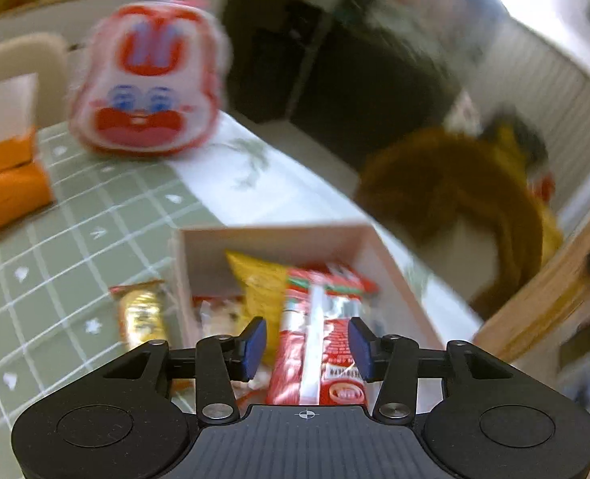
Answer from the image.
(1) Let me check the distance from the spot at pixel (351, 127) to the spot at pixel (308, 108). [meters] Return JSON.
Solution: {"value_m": 0.411}
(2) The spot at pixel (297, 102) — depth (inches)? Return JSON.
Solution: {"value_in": 87.0}
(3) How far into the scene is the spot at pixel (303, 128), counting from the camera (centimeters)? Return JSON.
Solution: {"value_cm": 227.9}
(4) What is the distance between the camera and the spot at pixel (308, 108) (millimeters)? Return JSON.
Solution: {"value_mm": 2168}
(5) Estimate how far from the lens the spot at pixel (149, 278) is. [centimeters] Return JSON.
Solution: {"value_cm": 25.6}
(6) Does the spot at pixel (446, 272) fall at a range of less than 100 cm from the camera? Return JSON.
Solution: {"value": true}
